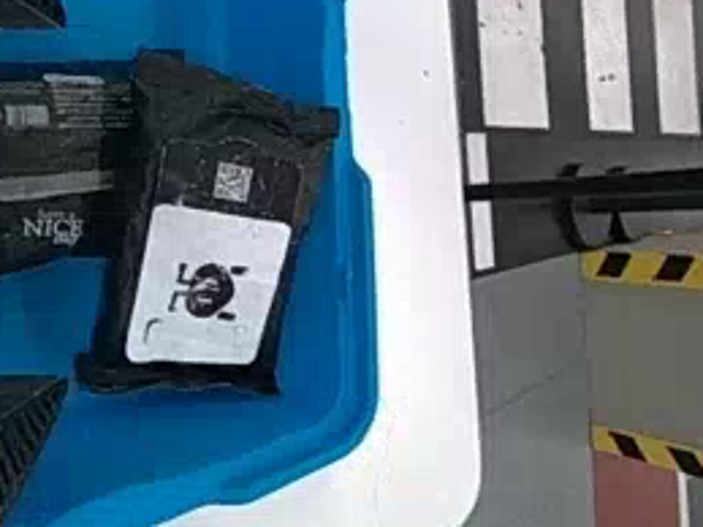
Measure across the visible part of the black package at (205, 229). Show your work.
Real size ≈ 12.6 cm
Edges: (169, 383), (241, 82)
Apparent size = √((241 - 169)² + (383 - 82)²) = 309 px
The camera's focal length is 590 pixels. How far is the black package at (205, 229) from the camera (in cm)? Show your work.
Distance = focal length × real size / apparent size = 590 × 12.6 / 309 = 24.1 cm
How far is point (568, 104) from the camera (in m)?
2.132
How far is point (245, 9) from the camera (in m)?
0.284
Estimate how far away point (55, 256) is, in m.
0.216
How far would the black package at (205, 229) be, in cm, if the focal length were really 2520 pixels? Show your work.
Distance = focal length × real size / apparent size = 2520 × 12.6 / 309 = 102.8 cm
